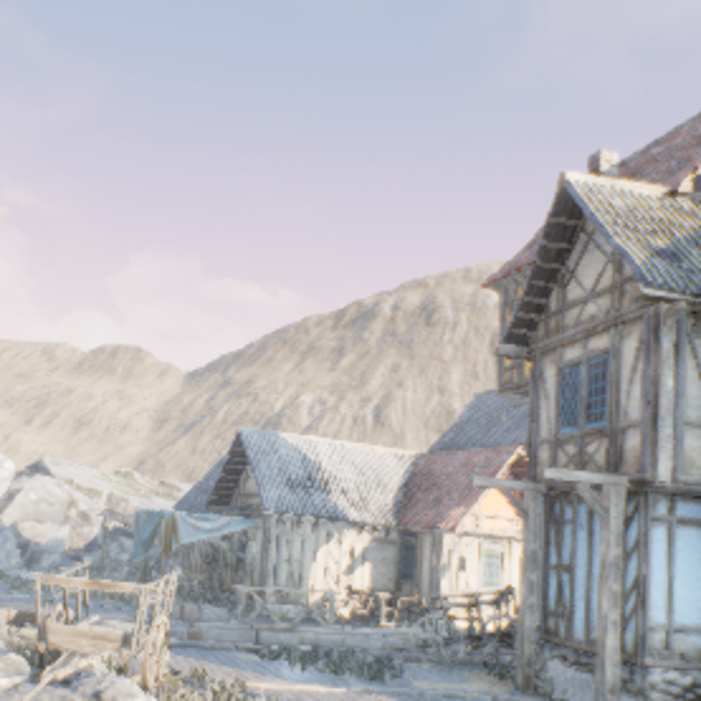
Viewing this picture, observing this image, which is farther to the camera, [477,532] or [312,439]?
[312,439]

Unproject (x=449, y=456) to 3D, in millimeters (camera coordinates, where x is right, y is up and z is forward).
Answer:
(3437, -4105, 30961)

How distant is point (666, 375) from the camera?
14.6m

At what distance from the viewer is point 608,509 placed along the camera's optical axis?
1457 cm

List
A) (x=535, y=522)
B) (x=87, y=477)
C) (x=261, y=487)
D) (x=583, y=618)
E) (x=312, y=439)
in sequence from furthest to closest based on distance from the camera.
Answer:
(x=87, y=477) > (x=312, y=439) > (x=261, y=487) > (x=535, y=522) > (x=583, y=618)

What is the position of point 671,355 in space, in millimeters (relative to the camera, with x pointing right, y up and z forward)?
(5131, -202, 14666)

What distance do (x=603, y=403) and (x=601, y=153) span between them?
9.62 metres

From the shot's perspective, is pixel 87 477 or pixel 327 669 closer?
pixel 327 669

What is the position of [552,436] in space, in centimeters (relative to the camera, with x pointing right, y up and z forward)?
(390, -184, 1718)

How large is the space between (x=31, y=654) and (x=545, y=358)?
1183 centimetres

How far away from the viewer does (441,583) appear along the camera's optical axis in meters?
27.3

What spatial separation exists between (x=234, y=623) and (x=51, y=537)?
58.5 feet

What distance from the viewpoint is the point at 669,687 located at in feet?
45.3

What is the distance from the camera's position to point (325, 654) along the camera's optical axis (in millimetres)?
16841

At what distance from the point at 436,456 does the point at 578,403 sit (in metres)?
15.4

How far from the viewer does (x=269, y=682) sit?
44.1 ft

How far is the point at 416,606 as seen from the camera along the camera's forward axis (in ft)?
87.3

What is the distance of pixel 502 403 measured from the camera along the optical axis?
36.6 metres

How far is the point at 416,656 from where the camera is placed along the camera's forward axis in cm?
1826

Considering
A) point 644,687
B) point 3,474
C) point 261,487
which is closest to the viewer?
point 644,687

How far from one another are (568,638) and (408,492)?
1499 cm

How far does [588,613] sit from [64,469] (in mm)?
41158
